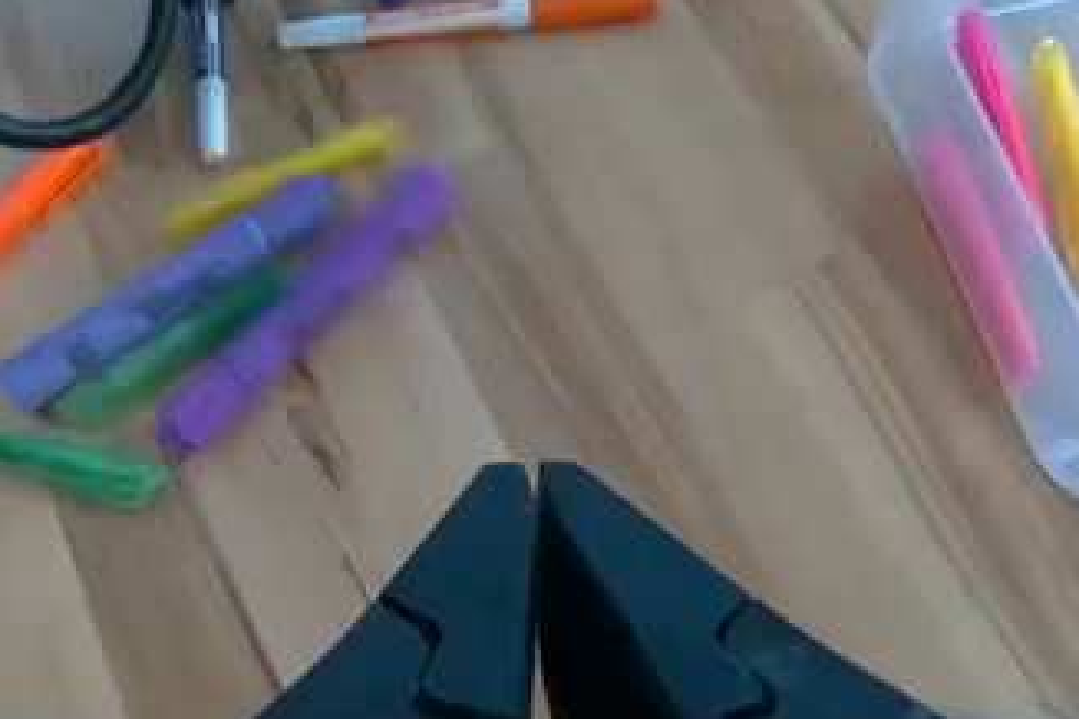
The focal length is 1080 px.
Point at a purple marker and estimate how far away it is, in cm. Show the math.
Pixel: (209, 404)
Opposite edges: (167, 448), (445, 175)
Size in pixels = sqrt((445 - 167)**2 + (448 - 175)**2) = 390 px
True size ~ 12.7 cm
Distance = focal length * true size / size in pixels = 1080 * 12.7 / 390 = 35.2 cm
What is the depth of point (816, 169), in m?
0.36
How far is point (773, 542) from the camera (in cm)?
31.1
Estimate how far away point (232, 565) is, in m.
0.32
